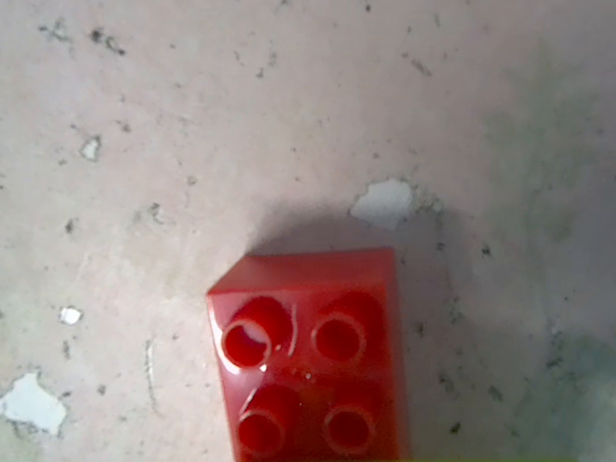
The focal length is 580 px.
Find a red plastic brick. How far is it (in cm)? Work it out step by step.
Location: (303, 312)
Edge pixels: (219, 364), (401, 353)
Apparent span = sqrt((401 - 219)**2 + (364 - 353)**2) = 182 px
Real span ~ 3.0 cm
Distance = focal length * real span / apparent span = 580 * 3.0 / 182 = 9.6 cm
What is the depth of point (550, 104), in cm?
10.8
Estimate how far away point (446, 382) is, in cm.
12.3
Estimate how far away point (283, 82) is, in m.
0.112
